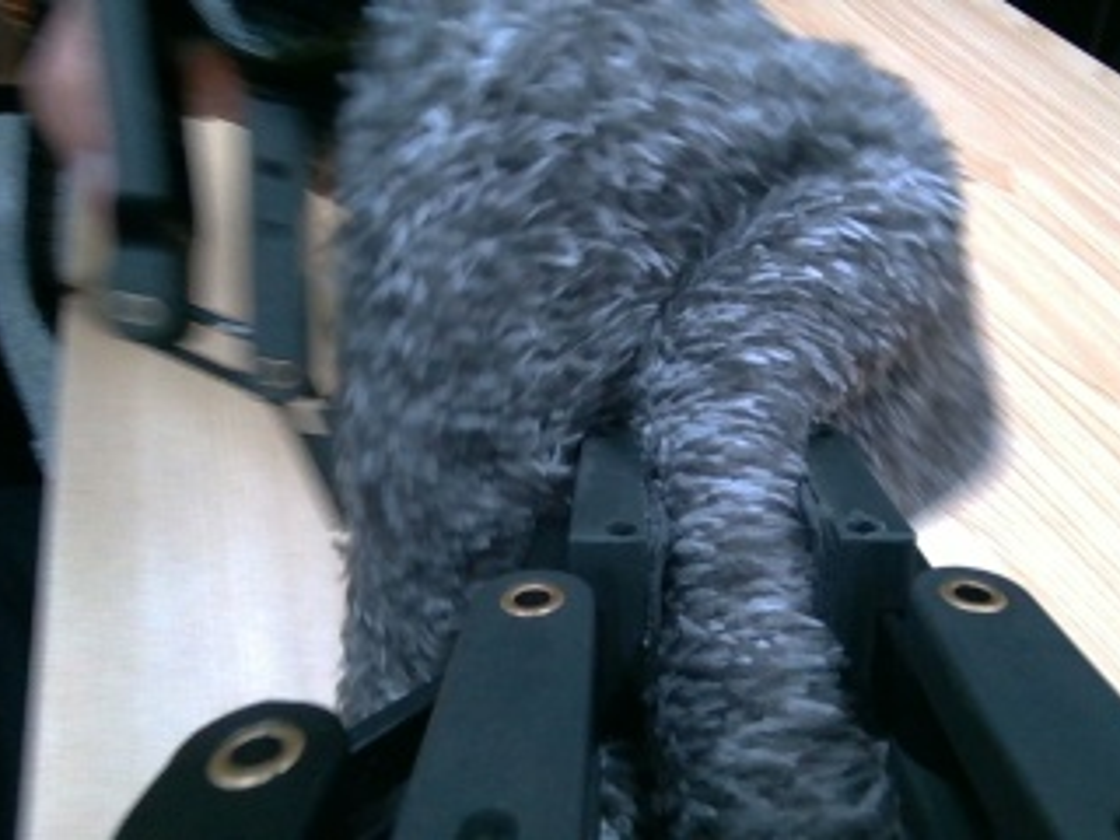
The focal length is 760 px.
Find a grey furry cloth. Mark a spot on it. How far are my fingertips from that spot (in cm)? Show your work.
Where the fingertips would meet: pixel (706, 464), depth ≈ 11.2 cm
Grey furry cloth: pixel (649, 197), depth ≈ 9.1 cm
Forward = object depth - fingertip depth = 9.1 - 11.2 = -2.1 cm
Right of the fingertips ≈ -0.8 cm
Down from the fingertips ≈ -3.3 cm
Total distance = sqrt(forward^2 + right^2 + down^2) = sqrt((-2.1)^2 + (-0.8)^2 + (-3.3)^2) = 4.0 cm
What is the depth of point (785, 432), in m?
0.091
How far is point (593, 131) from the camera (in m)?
0.090
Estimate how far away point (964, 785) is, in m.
0.060
